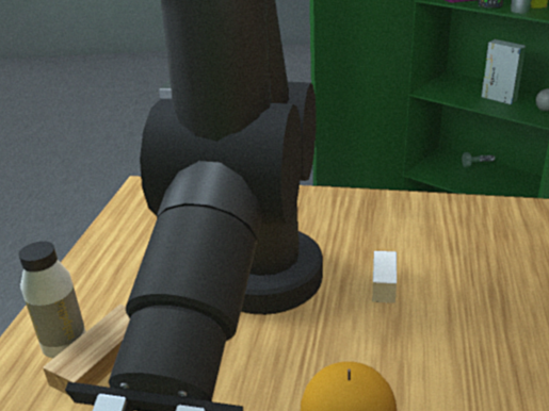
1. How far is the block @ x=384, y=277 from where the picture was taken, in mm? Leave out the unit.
656
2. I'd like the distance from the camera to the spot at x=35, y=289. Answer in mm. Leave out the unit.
585
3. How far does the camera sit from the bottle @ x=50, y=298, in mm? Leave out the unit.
590
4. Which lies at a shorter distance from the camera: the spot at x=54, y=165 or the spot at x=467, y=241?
spot at x=467, y=241
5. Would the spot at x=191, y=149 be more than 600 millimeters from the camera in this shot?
no
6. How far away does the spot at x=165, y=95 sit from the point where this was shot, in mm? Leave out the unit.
1813
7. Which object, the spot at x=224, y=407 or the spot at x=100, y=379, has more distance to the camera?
spot at x=100, y=379
